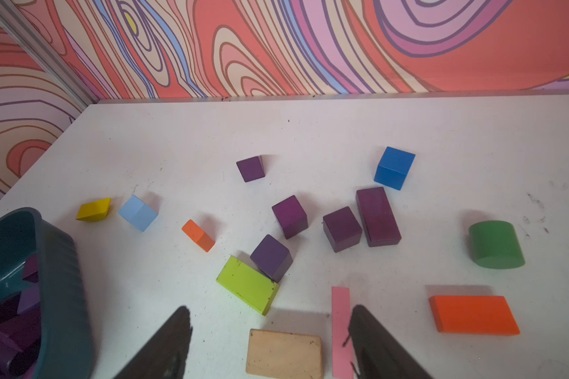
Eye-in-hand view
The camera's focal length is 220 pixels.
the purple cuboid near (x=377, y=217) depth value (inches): 9
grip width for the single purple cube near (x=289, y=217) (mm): 31
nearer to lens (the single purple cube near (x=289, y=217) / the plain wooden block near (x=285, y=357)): plain wooden block
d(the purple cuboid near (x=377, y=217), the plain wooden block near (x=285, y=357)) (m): 0.15
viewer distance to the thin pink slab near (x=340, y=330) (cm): 18
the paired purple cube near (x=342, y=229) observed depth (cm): 23
